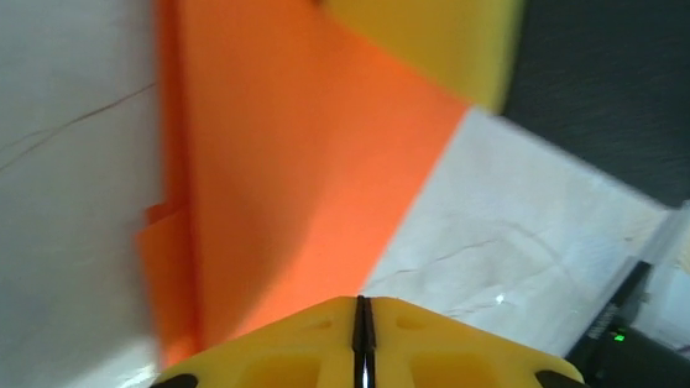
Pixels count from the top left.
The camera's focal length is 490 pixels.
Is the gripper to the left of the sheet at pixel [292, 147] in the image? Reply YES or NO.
NO
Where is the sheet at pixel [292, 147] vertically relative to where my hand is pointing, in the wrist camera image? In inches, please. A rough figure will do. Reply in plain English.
In the gripper frame, the vertical correction needed to align with the sheet at pixel [292, 147] is 1 inch up.
